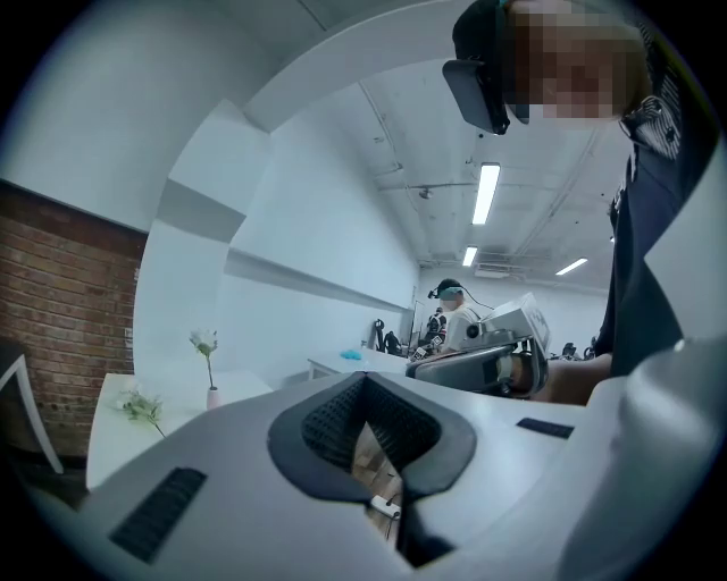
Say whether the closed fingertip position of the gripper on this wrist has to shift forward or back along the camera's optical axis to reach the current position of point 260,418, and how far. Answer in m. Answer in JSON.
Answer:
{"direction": "back", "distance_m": 0.057}

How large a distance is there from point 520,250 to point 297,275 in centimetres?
465.1

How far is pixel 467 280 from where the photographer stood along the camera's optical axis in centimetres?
429.6

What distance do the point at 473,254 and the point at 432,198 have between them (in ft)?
5.455

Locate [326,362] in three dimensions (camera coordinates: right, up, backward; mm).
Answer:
(-271, -548, -1271)

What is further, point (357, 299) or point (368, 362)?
point (357, 299)

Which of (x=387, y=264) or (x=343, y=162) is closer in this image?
(x=343, y=162)

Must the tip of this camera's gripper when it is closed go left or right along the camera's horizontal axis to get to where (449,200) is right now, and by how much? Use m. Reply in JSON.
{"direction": "right", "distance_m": 1.347}

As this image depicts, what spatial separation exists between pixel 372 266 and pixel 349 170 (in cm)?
112.0

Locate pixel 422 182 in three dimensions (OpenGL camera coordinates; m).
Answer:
(0.796, 1.455, -1.984)

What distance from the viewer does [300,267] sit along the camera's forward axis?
1.158m

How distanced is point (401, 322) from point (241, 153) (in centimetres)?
409.9

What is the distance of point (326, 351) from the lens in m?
1.703

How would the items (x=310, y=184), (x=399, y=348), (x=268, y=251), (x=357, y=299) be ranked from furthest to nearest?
(x=399, y=348), (x=357, y=299), (x=310, y=184), (x=268, y=251)

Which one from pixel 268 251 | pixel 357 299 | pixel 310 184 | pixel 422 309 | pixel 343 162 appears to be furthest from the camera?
pixel 422 309

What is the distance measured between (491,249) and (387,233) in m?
2.812

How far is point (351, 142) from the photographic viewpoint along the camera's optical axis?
1.481 m

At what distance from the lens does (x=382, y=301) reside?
2.643 metres

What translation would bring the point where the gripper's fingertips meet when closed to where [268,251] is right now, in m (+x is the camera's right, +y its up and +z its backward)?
(-0.553, 0.293, -0.819)

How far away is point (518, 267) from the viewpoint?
11.491 feet

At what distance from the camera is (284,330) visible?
4.049ft

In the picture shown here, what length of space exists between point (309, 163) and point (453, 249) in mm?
3735

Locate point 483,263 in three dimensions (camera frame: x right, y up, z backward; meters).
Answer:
(3.137, 0.731, -3.889)

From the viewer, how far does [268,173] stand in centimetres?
83.3

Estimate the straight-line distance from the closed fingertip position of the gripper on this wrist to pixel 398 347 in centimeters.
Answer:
264.5

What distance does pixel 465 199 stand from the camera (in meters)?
2.213

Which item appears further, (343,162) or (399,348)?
(399,348)
